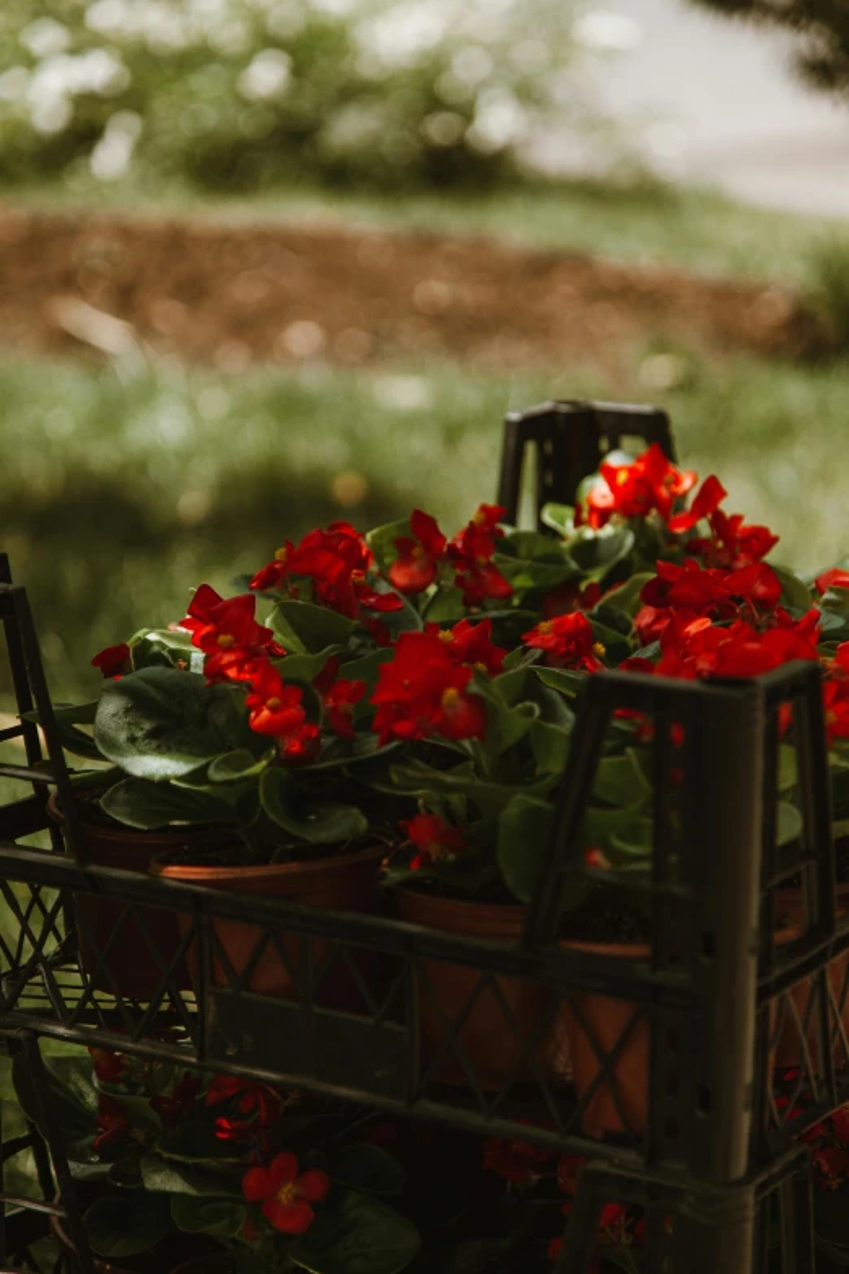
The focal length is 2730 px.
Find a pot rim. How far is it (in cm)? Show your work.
Pixel: (261, 869)
Endpoints: (152, 874), (383, 856)
Span in pixels = sqrt((383 - 152)^2 + (874 - 856)^2) = 232 px
Real span: about 11.9 cm
Distance from the camera = focal length * real span / span in pixels = 2730 * 11.9 / 232 = 140.0 cm
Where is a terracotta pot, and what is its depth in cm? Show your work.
Pixel: (296, 889)
Endpoints: (178, 913), (370, 910)
Span in pixels = sqrt((370 - 178)^2 + (913 - 910)^2) = 192 px
Real span: about 10.1 cm
Distance from the camera = focal length * real span / span in pixels = 2730 * 10.1 / 192 = 143.6 cm
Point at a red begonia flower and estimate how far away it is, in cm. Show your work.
Pixel: (426, 693)
Endpoints: (383, 664), (482, 737)
Span in pixels = sqrt((482 - 383)^2 + (737 - 664)^2) = 123 px
Real span: about 6.2 cm
Distance from the camera = focal length * real span / span in pixels = 2730 * 6.2 / 123 = 137.6 cm
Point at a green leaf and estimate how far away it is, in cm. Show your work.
Pixel: (462, 786)
Endpoints: (392, 776), (548, 791)
Span in pixels = sqrt((548 - 392)^2 + (791 - 776)^2) = 157 px
Real span: about 7.8 cm
Distance from the camera = focal length * real span / span in pixels = 2730 * 7.8 / 157 = 135.6 cm
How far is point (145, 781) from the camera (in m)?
1.475
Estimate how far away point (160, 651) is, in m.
1.577
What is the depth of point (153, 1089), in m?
1.610
